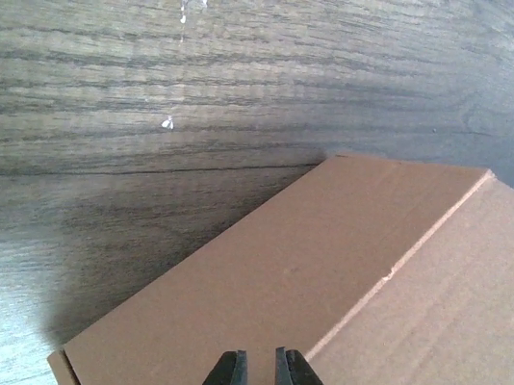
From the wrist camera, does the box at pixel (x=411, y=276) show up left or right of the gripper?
My answer: right.

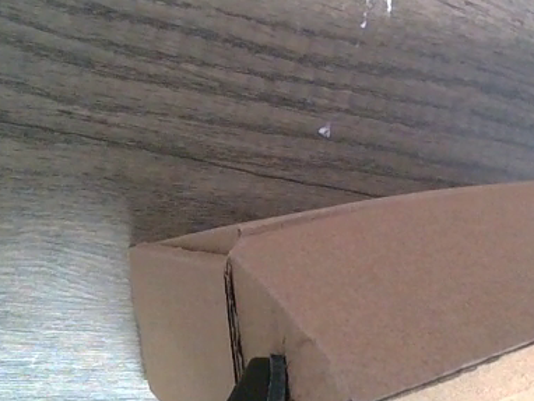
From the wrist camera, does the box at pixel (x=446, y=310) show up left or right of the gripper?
My answer: right.

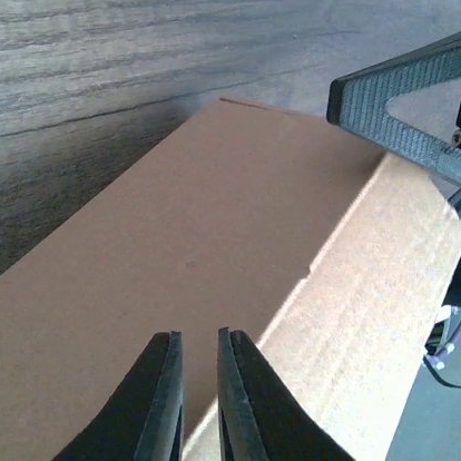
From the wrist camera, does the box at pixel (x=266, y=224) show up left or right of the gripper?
My answer: right.

